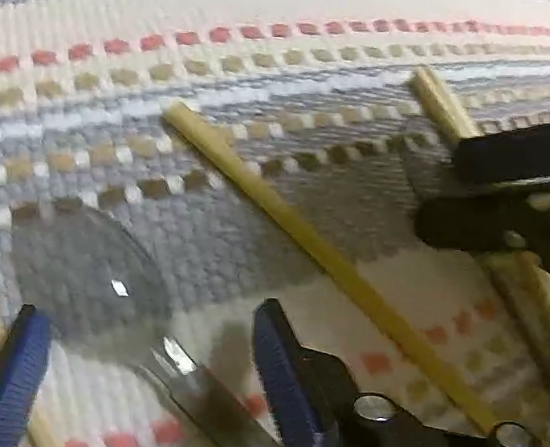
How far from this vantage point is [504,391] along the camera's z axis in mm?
160

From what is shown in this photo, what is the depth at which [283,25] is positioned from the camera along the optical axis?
0.185 m

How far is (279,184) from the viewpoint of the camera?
0.158 meters

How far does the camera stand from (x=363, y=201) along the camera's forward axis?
0.167 metres

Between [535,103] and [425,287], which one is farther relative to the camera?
[535,103]

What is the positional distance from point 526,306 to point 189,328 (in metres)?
0.127

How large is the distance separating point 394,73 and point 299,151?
64 mm

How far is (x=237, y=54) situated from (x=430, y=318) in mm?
115

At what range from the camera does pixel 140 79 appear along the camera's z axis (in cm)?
15.6

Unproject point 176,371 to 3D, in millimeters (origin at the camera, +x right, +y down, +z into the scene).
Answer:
(-25, 40, 126)

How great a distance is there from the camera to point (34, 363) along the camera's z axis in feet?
0.329

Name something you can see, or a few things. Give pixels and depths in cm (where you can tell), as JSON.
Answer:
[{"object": "clear spoon", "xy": [105, 288]}, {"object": "striped cloth", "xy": [73, 23], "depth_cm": 15.6}]

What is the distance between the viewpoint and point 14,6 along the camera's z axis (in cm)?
15.1

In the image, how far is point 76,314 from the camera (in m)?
0.123

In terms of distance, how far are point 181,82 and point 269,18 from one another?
0.168 feet

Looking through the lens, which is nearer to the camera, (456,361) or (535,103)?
(456,361)

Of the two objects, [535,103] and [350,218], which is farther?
[535,103]

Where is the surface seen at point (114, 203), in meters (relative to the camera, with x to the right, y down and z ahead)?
(-0.046, -0.006, 0.138)
